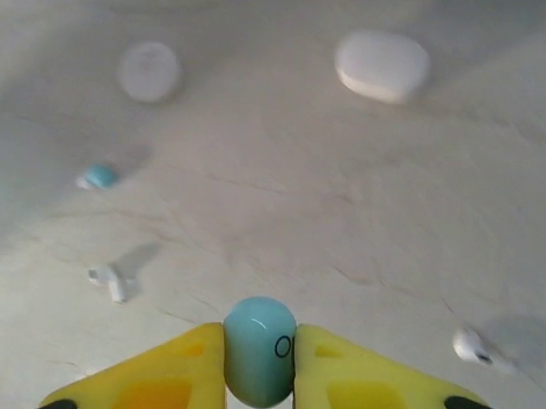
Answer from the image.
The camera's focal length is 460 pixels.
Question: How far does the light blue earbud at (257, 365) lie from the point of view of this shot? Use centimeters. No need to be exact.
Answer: Approximately 8 cm.

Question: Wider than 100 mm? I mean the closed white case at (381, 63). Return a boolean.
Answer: false

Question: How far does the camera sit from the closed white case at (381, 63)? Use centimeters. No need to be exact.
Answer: 30 cm from the camera.

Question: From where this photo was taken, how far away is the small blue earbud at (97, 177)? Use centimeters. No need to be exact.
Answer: Estimated at 34 cm.

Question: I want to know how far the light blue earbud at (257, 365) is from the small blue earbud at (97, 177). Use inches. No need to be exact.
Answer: Roughly 11 in.

